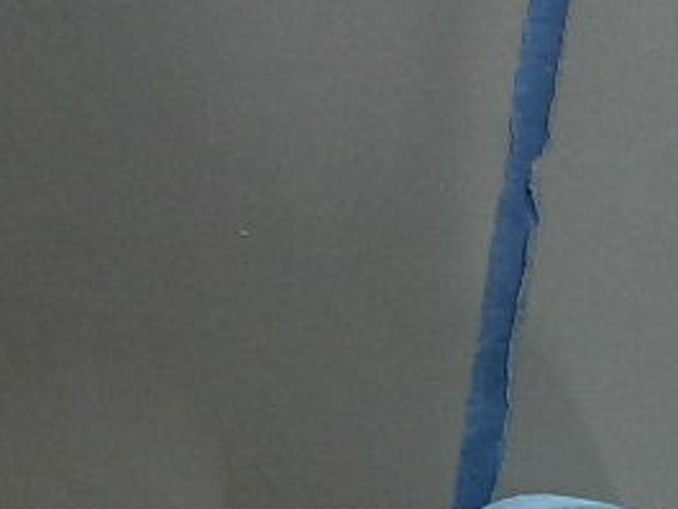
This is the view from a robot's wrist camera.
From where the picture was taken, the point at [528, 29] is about 0.27 metres away.
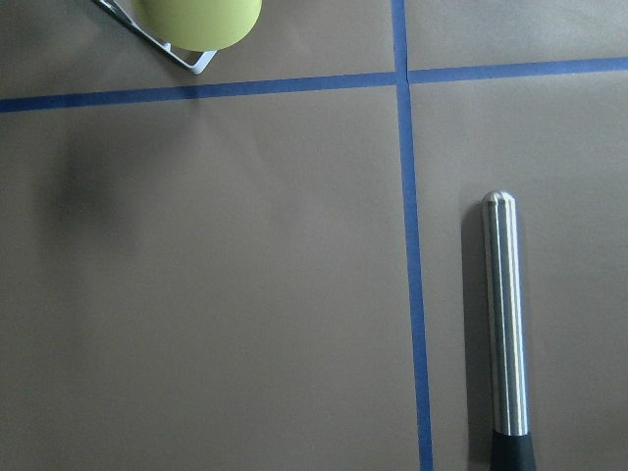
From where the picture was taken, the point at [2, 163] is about 0.34 metres away.
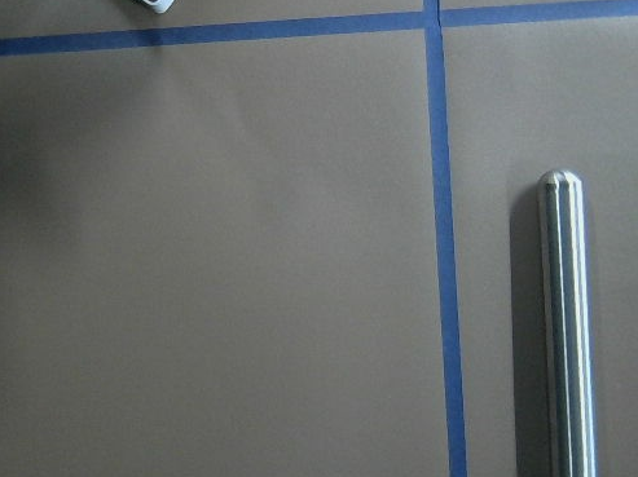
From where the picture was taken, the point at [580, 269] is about 0.33 metres away.
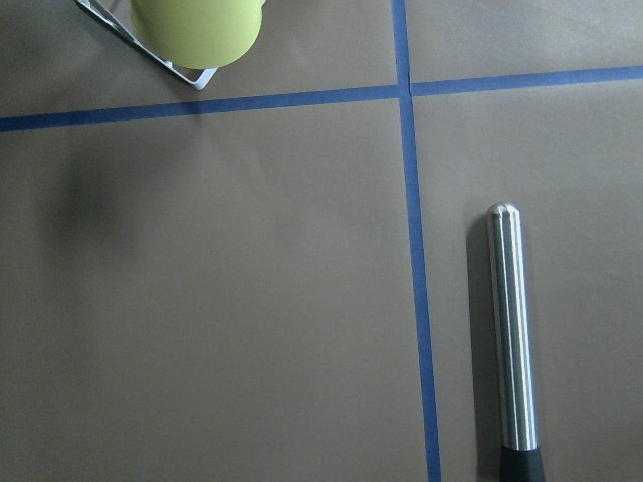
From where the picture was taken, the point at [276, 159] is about 0.35 metres away.
